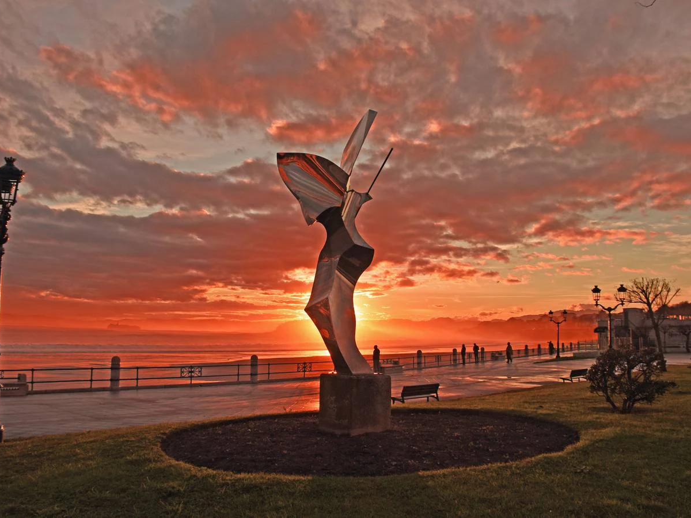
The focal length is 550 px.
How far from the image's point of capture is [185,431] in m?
10.4

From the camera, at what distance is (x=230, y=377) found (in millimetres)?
39059

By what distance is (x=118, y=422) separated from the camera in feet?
44.0

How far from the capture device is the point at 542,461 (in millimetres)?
7648

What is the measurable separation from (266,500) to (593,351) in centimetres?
5814

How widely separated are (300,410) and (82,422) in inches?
215

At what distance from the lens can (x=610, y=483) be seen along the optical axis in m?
6.71

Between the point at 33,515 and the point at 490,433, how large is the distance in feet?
23.6

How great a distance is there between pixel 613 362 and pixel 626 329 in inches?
2587

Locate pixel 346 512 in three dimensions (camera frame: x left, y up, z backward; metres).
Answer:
(-0.01, -2.65, -5.78)

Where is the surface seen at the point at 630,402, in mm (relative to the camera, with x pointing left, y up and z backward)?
(-6404, -3220, -12448)

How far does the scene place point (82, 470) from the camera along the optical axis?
7364mm

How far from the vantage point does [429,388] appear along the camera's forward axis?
673 inches

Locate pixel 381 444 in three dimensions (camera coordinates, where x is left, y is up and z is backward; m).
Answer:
(-0.57, -2.97, -8.82)

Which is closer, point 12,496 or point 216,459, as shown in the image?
point 12,496

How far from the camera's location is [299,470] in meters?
7.50

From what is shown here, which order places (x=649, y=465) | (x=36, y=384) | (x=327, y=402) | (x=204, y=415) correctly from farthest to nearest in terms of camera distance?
(x=36, y=384) → (x=204, y=415) → (x=327, y=402) → (x=649, y=465)

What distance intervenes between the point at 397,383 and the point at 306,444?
1763cm

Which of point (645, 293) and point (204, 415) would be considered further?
point (645, 293)

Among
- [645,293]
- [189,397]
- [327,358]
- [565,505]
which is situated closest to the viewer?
[565,505]

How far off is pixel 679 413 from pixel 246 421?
938 centimetres

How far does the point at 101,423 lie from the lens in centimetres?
1331

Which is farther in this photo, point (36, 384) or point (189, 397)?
point (36, 384)
